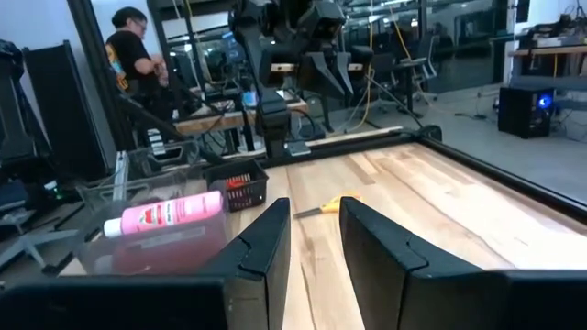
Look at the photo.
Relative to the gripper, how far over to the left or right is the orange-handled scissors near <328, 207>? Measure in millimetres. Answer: Right 52 mm.
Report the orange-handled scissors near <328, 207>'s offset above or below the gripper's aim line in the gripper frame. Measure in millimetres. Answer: Down 199 mm.
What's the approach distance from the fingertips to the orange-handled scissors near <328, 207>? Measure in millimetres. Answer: ~368 mm.
